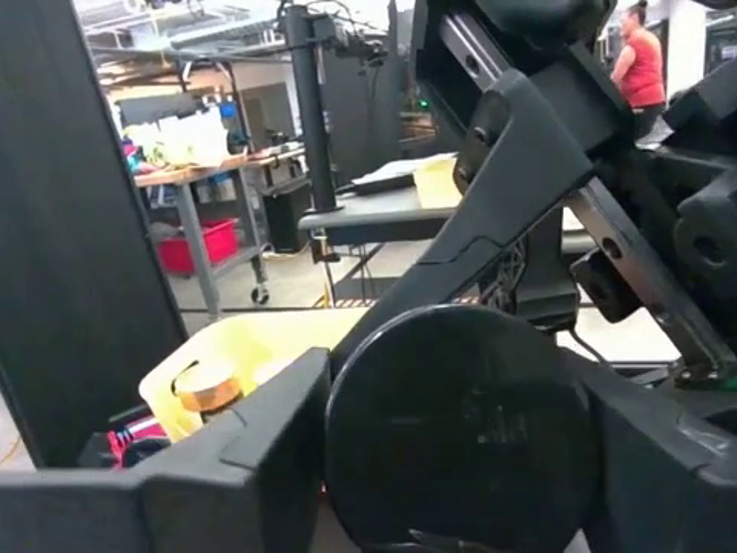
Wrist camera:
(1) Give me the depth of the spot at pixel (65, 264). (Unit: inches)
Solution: 60.1 inches.
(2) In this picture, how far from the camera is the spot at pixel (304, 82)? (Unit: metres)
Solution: 1.013 metres.
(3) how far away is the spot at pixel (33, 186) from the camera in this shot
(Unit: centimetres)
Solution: 145.2 centimetres.
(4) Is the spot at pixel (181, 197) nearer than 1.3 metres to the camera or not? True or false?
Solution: False.
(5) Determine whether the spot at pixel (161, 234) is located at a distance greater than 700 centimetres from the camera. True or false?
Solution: False.
